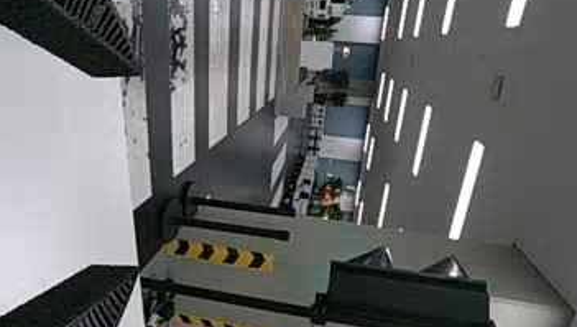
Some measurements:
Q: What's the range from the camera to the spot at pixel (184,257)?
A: ~260 centimetres
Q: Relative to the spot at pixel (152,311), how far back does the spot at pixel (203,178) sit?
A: ~88 centimetres
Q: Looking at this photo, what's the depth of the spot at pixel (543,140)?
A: ~285 centimetres
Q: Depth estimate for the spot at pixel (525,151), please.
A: ~306 centimetres
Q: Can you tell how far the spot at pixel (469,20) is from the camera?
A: ~485 centimetres
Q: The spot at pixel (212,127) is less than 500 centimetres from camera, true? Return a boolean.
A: True
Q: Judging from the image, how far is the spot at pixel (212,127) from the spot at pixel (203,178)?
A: ~48 centimetres
